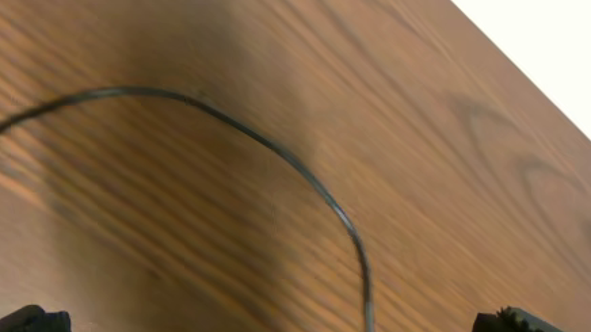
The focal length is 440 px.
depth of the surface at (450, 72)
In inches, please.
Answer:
approximately 16.0 in
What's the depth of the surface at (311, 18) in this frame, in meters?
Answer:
approximately 0.341 m
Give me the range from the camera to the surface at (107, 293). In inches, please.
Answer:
approximately 9.0 in
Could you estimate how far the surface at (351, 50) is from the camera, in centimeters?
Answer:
approximately 35.4 cm
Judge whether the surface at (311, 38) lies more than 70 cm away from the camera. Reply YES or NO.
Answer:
NO
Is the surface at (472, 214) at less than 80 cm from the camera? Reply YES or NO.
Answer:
YES
